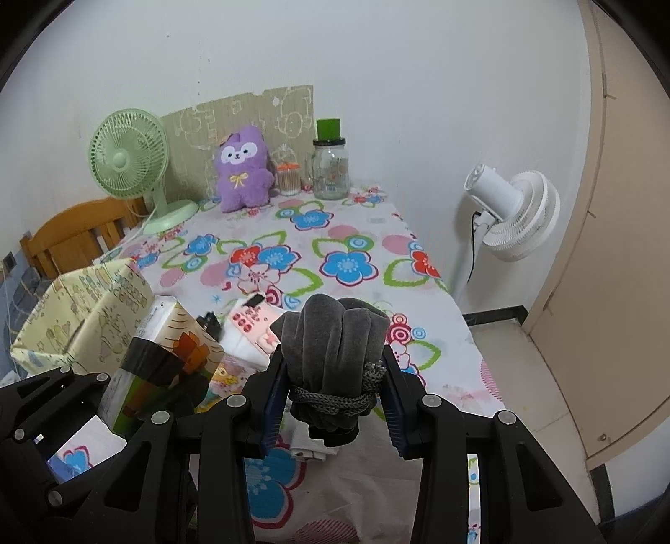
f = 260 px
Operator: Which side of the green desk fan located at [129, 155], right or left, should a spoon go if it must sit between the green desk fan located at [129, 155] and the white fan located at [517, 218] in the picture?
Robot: right
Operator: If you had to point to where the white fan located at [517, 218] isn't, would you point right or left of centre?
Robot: left
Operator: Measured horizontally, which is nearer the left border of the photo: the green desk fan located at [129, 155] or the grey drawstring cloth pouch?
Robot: the green desk fan
